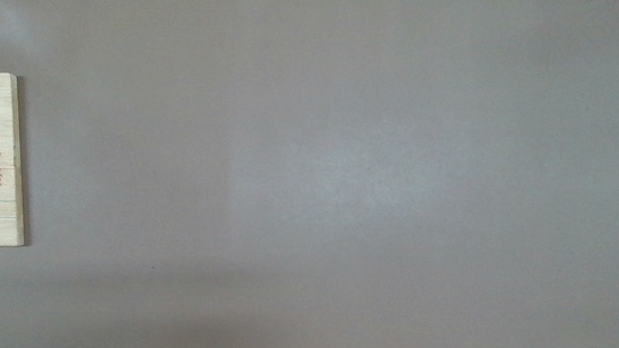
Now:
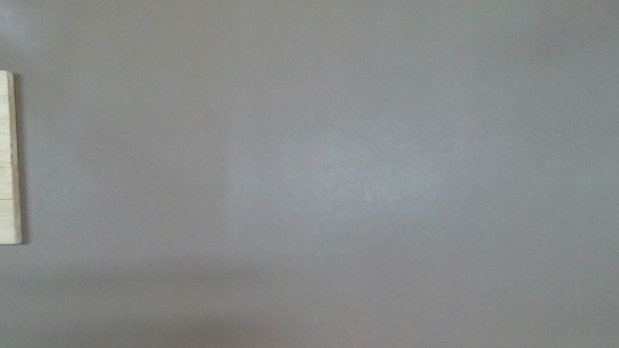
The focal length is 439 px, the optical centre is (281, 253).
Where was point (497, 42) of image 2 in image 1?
[499, 46]
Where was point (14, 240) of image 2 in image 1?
[16, 241]
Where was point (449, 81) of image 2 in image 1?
[450, 85]
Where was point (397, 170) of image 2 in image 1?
[398, 173]
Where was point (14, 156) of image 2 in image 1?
[17, 158]
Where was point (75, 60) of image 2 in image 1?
[78, 63]
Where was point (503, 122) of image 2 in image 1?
[504, 126]
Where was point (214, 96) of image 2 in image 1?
[216, 99]
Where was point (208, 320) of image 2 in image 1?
[209, 322]
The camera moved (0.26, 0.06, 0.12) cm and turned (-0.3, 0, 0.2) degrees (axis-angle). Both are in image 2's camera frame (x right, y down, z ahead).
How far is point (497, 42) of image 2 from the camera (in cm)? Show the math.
Match in image 1: (499, 46)
Lens distortion: small
Without the rotation = (499, 46) rotated by (0.3, 0, -0.2) degrees = (499, 42)
Disparity in x = 499 - 497 = 2 px, too small to triangulate
Depth ≈ 59.3 cm
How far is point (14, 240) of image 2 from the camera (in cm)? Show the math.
Match in image 1: (16, 241)
Lens distortion: small
Without the rotation = (16, 241) rotated by (0.3, 0, -0.2) degrees = (16, 240)
Disparity in x = 16 - 14 = 2 px, too small to triangulate
Depth ≈ 61.1 cm
